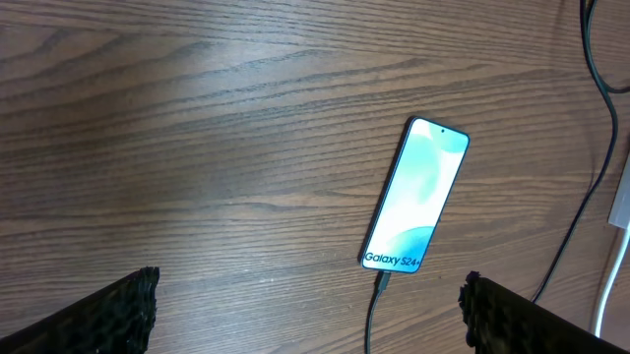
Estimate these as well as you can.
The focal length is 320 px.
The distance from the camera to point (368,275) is 33.7 centimeters.
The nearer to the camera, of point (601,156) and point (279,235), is point (279,235).
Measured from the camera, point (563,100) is 36.4 centimeters away.
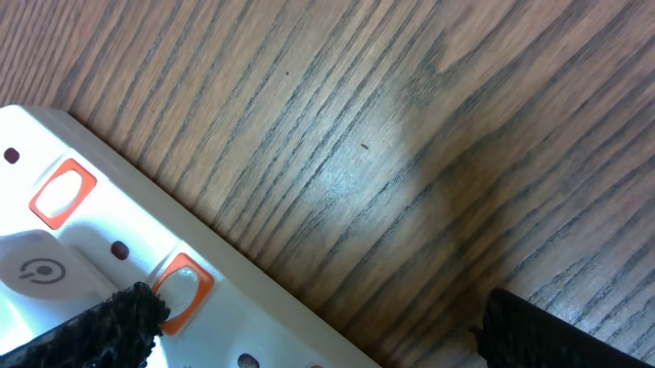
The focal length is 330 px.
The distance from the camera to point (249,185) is 11.9 centimeters.
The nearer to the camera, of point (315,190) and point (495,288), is point (495,288).
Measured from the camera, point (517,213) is 9.7 centimeters away.
